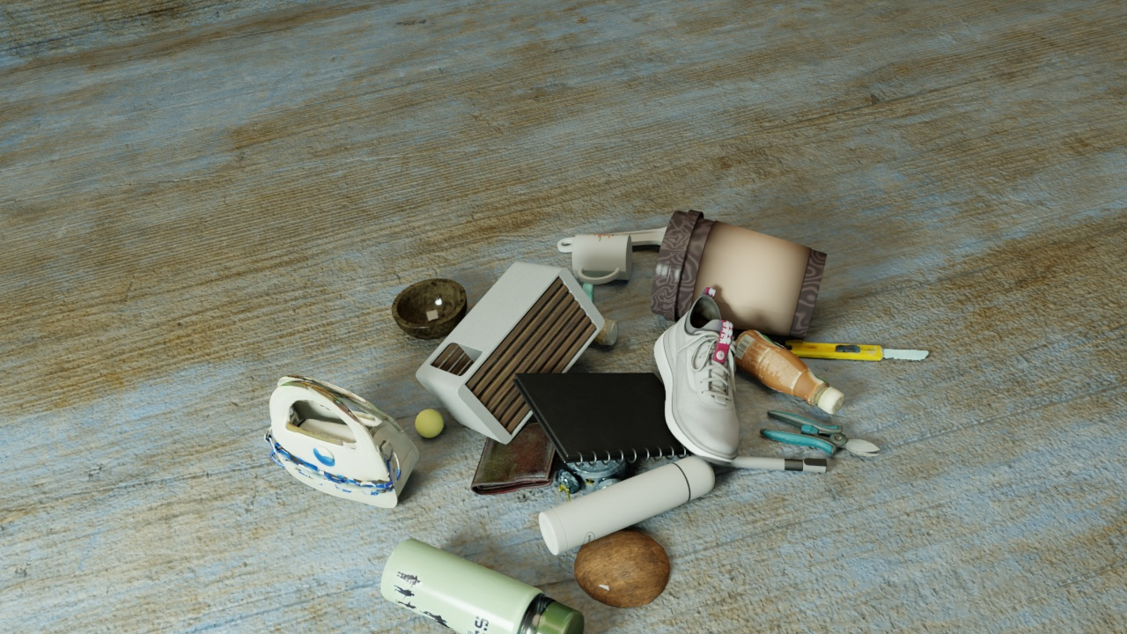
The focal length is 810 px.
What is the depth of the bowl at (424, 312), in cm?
130.8
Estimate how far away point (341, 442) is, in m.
0.990
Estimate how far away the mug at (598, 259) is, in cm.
134.3
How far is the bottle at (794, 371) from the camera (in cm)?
111.6
